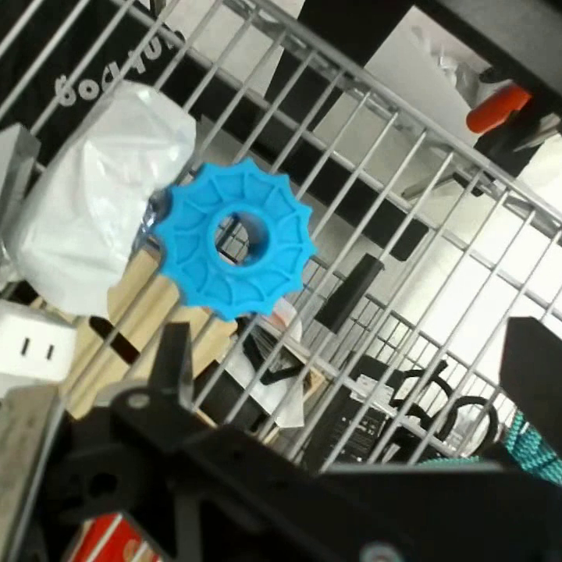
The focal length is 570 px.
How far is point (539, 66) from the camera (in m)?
0.31
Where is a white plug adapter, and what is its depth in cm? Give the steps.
Pixel: (26, 340)
Edge pixels: (15, 375), (34, 309)
Size in the image = √((34 − 15)² + (375 − 309)²) = 69 px
Real size ≈ 3.3 cm
Distance = focal length × real size ÷ size in the image = 570 × 3.3 ÷ 69 = 27.3 cm
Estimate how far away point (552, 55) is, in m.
0.31
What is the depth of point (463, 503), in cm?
8.9
